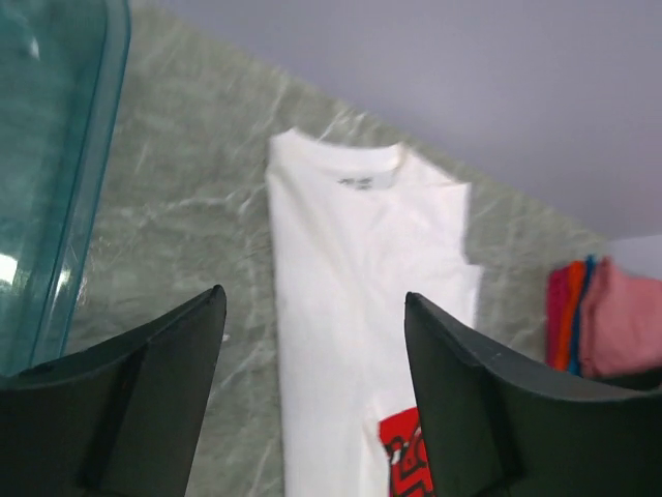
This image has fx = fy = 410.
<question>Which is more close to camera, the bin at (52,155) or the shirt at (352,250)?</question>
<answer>I'd say the bin.</answer>
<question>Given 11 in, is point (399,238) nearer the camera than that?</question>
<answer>no</answer>
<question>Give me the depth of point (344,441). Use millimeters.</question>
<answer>Around 404 mm.</answer>
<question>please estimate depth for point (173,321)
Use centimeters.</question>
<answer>The depth is 10.9 cm.</answer>
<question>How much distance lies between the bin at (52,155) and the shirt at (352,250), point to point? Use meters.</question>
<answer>Estimated: 0.277 m.</answer>
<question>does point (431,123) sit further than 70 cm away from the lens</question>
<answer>no</answer>
